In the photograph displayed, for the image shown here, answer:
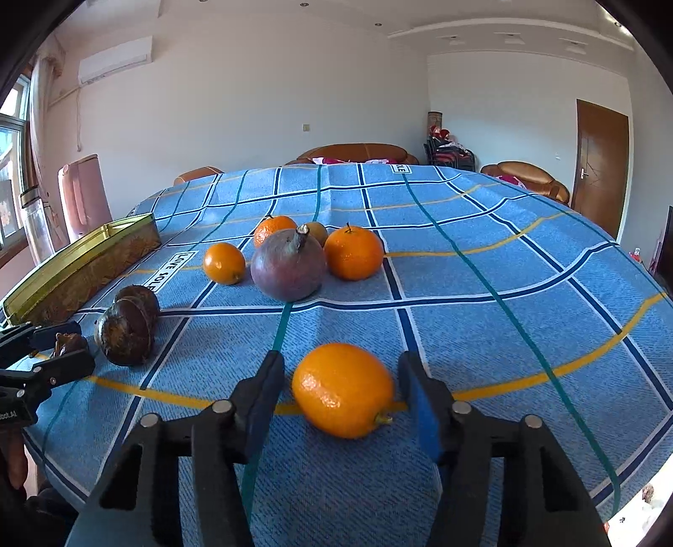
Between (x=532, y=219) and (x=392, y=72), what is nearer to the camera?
(x=532, y=219)

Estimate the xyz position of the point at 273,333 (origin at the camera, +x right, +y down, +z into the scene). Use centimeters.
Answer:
(-4.0, 2.7, 15.3)

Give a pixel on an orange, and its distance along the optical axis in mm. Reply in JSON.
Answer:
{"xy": [343, 389], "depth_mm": 88}

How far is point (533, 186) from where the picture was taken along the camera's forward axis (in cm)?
244.6

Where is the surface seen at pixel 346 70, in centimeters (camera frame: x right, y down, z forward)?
(9.3, -284.4, 245.4)

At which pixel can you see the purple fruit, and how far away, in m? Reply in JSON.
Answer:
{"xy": [289, 267], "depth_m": 0.159}

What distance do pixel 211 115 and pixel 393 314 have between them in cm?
279.8

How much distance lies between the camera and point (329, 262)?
0.650 ft

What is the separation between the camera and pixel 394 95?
3025 mm

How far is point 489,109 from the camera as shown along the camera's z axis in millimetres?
2759

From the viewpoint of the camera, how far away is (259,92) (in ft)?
6.783

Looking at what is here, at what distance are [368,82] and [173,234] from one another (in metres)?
3.688

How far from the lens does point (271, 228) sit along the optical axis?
228 millimetres

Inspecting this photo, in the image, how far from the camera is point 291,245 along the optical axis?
0.514 feet

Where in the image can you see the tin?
(84, 263)

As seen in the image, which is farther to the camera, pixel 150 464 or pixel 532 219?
pixel 532 219

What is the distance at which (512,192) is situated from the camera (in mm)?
291

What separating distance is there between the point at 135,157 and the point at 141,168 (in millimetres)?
137

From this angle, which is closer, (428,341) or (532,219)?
(428,341)

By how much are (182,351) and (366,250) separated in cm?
14.7
